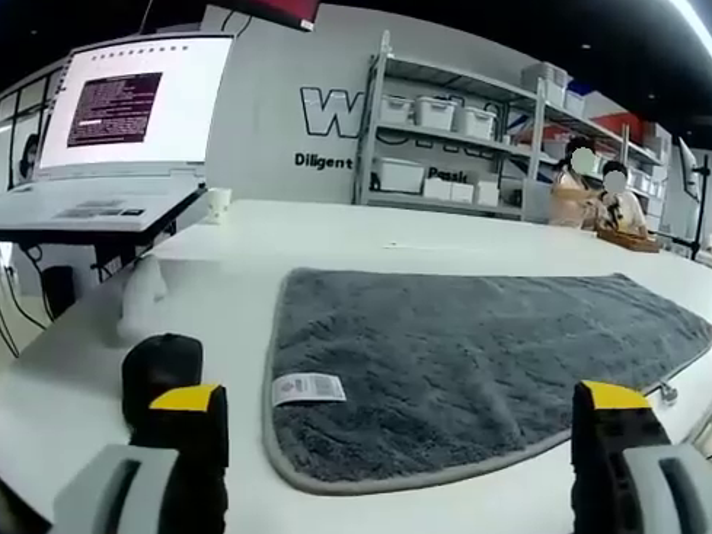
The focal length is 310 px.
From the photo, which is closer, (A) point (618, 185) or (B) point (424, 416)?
(B) point (424, 416)

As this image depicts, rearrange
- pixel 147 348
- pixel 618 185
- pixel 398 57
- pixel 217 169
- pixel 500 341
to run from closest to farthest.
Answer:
pixel 147 348 < pixel 500 341 < pixel 618 185 < pixel 398 57 < pixel 217 169

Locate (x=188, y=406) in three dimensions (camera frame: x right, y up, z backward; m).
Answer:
(-0.058, -0.047, -0.085)

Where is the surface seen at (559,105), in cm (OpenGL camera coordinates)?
(199.6, 162.7, -226.5)

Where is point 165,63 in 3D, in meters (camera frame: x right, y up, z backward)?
(-0.312, 0.303, -0.330)

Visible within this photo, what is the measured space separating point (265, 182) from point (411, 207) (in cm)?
136.7

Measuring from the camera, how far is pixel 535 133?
2.237m

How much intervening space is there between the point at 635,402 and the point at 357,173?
284.5cm

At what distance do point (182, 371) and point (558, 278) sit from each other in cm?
59.6

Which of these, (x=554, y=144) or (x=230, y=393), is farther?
(x=554, y=144)

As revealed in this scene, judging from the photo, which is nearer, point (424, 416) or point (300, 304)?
point (424, 416)

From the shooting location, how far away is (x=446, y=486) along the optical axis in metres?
0.137

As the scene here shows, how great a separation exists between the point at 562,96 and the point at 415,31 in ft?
5.444

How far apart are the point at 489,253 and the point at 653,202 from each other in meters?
5.019

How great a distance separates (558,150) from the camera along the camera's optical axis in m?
2.516

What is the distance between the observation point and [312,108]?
2.555 m

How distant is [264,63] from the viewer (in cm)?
229.4

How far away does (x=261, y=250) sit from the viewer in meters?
0.532

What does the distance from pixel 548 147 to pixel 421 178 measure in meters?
1.579

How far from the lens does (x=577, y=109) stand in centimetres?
232.3

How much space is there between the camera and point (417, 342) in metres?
0.285

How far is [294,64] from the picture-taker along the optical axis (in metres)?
2.367

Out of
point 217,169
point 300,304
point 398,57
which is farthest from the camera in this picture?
point 217,169
